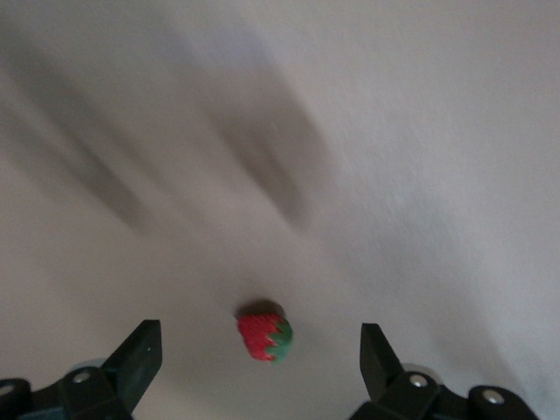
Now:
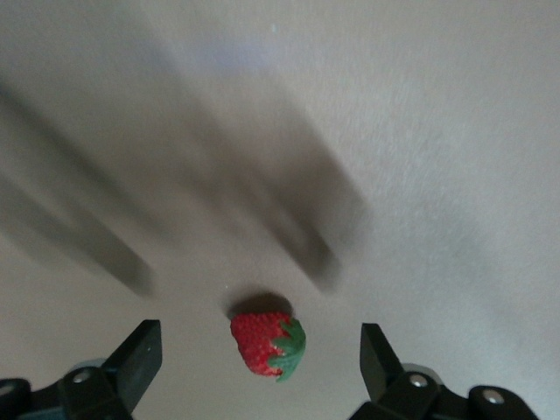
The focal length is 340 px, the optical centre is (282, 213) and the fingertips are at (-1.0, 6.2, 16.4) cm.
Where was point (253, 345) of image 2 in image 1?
[254, 338]
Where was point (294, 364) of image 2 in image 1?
[284, 352]
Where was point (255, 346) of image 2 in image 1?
[256, 339]
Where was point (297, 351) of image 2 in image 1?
[287, 343]
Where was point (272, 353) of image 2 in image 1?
[268, 343]
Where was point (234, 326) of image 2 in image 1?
[240, 324]
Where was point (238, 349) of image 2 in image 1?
[242, 340]
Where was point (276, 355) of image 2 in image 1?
[272, 345]
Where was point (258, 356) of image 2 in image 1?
[258, 346]
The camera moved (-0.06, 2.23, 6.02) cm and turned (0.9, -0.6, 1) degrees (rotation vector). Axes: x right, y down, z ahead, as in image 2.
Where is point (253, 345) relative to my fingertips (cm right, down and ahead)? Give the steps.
Match in image 1: (254, 338)
Lens distortion: small
Without the rotation = (254, 338) rotated by (-0.9, 0.6, -1) degrees = (260, 344)
Disparity in x = 260 - 253 = 7 px, too small to triangulate
Estimated depth ≈ 16.3 cm
Right of the camera = (x - centre x) · depth / focal length = (253 - 282) · 16.3 / 340 = -1.4 cm
Down from the camera = (y - centre y) · depth / focal length = (345 - 213) · 16.3 / 340 = 6.3 cm
Offset = (right, down, depth) - fingertips = (-1.4, 6.3, 16.3) - (-1.0, 6.2, 16.4) = (-0.4, 0.1, -0.1) cm
Between the fingers? yes
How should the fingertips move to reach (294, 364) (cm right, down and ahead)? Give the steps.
Match in image 1: (284, 352)
Lens distortion: small
Without the rotation = (284, 352) rotated by (-0.9, 0.6, -1) degrees = (290, 358)
Disparity in y = 358 - 364 = -6 px, too small to triangulate
Estimated depth ≈ 16.5 cm
Right of the camera = (x - centre x) · depth / focal length = (294 - 282) · 16.5 / 340 = 0.6 cm
Down from the camera = (y - centre y) · depth / focal length = (364 - 213) · 16.5 / 340 = 7.3 cm
Offset = (right, down, depth) - fingertips = (0.6, 7.3, 16.5) - (-1.0, 6.2, 16.4) = (1.6, 1.1, 0.1) cm
Between the fingers? maybe
